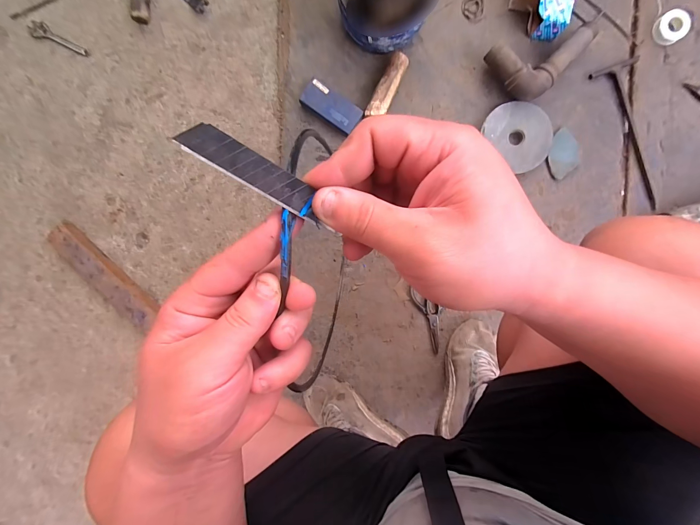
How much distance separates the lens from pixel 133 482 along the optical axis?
17.3cm

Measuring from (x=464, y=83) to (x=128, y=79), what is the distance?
0.80 meters

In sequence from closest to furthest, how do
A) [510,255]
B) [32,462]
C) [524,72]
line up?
[510,255], [524,72], [32,462]

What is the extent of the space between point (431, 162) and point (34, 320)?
1081mm

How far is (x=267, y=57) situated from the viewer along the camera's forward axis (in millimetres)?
714

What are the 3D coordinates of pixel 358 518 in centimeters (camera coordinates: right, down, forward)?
(1.1, 30.6, 36.0)

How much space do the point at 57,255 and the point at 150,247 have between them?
0.23 m

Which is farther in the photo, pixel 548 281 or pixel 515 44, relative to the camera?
pixel 515 44

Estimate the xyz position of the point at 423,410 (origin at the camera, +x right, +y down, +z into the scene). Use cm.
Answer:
(18.6, 37.3, 75.8)

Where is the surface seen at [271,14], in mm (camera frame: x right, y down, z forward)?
(-185, -580, 706)

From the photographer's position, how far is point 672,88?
2.325ft

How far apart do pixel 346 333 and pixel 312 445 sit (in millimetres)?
359

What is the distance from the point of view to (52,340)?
0.80 meters

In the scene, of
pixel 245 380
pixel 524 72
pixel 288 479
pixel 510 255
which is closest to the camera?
pixel 510 255

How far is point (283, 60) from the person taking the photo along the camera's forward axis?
70.6 centimetres

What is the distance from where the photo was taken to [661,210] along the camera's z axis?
0.72 meters

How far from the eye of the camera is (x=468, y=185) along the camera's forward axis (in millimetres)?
137

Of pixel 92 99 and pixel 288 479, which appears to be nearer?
pixel 288 479

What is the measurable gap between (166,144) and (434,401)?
912mm

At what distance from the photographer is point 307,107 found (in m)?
0.69

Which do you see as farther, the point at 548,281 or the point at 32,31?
the point at 32,31

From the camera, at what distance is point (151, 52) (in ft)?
2.36

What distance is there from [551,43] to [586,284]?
0.81 metres
